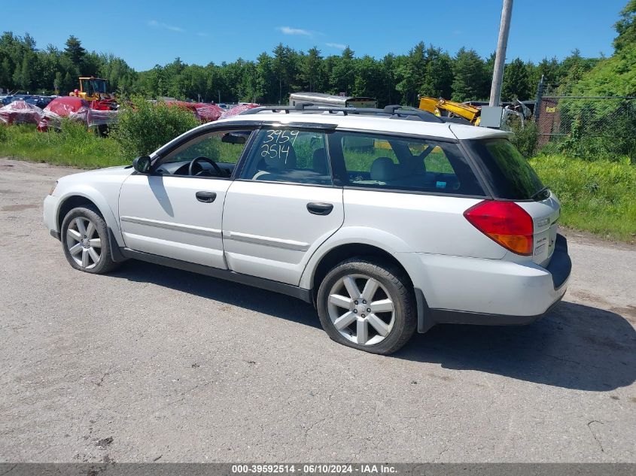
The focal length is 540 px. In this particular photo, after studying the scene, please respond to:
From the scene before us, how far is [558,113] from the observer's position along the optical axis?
57.5 ft

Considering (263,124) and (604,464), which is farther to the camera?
(263,124)

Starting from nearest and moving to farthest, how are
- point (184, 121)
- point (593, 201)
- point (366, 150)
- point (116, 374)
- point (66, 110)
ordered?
point (116, 374) < point (366, 150) < point (593, 201) < point (184, 121) < point (66, 110)

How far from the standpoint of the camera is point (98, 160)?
15.2m

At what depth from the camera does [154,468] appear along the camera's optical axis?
2.77m

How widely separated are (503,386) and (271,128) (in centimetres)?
278

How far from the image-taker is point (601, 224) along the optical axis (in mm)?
8445

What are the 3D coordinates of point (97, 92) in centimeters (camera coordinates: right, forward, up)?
(-1800, 4372, 1186)

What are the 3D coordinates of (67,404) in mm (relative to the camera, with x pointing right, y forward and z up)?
(-1546, 3303, -1030)

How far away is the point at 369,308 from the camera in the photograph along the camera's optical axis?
405 centimetres

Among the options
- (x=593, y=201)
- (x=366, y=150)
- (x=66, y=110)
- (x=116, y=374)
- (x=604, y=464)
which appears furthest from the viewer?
(x=66, y=110)

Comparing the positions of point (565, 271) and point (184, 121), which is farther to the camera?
point (184, 121)

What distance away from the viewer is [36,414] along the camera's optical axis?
10.5 feet

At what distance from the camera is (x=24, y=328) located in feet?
14.2

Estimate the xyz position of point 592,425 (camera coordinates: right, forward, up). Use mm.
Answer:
(1658, 3232, -1136)

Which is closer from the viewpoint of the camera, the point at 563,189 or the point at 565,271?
the point at 565,271

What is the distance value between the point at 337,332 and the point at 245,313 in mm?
1024

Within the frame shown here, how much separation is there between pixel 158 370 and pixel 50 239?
4189 millimetres

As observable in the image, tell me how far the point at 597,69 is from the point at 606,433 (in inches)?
892

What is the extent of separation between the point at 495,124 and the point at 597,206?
2740 mm

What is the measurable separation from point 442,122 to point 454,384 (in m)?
2.04

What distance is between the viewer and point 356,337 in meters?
4.17

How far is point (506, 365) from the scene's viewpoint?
4020mm
